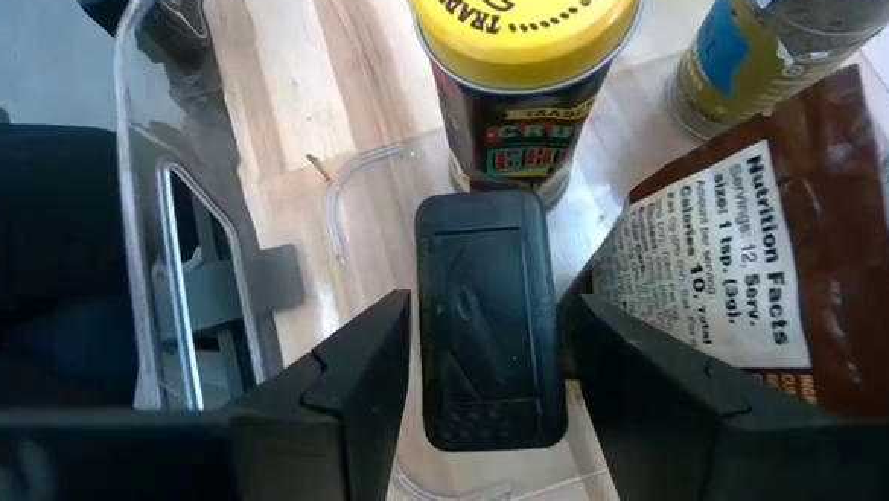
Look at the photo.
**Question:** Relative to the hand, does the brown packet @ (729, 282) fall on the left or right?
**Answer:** Right

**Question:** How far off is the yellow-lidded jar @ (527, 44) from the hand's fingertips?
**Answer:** About 2.2 in

